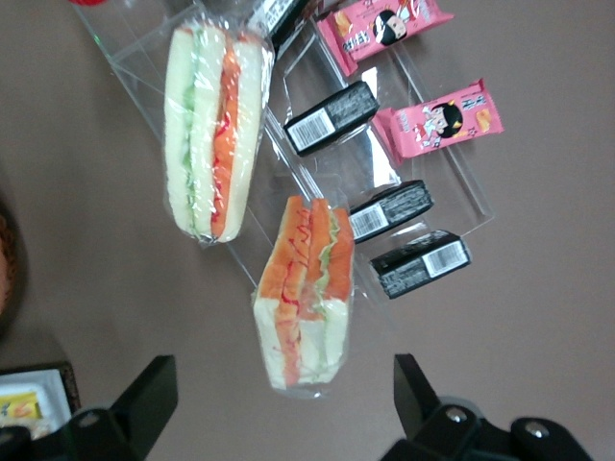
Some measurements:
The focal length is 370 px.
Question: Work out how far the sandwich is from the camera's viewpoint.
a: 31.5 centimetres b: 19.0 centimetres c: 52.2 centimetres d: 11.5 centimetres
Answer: b

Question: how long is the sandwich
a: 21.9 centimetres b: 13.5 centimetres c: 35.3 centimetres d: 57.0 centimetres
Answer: b

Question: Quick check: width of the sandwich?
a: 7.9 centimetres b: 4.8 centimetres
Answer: b

